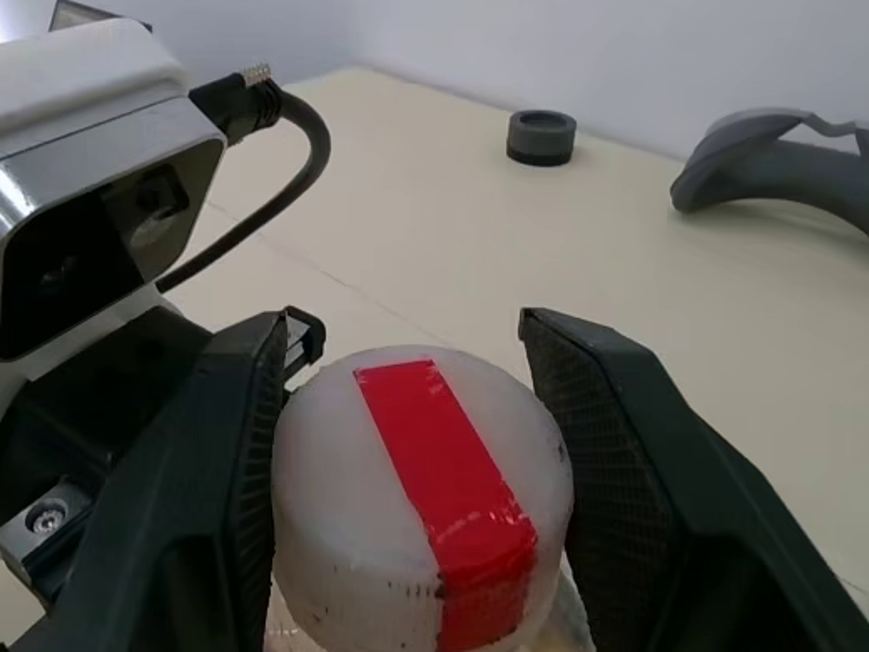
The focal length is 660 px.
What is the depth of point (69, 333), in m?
0.141
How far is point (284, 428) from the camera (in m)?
0.084
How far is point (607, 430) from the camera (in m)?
0.072
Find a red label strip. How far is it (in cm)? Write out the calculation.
Pixel: (482, 537)
Endpoints: (418, 362), (500, 637)
Size in the image = sqrt((500 - 418)**2 + (637 - 362)**2) = 287 px
True size ~ 3.3 cm
Depth = focal length * true size / size in the image = 660 * 3.3 / 287 = 7.6 cm
